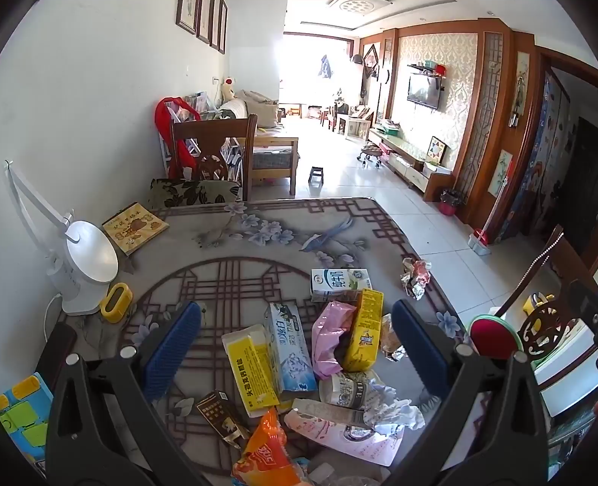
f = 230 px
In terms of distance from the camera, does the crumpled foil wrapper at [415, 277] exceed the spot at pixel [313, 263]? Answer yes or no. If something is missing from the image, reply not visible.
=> no
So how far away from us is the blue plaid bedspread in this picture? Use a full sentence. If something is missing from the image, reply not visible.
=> not visible
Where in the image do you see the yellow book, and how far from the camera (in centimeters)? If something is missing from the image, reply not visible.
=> [133, 226], 54.5cm
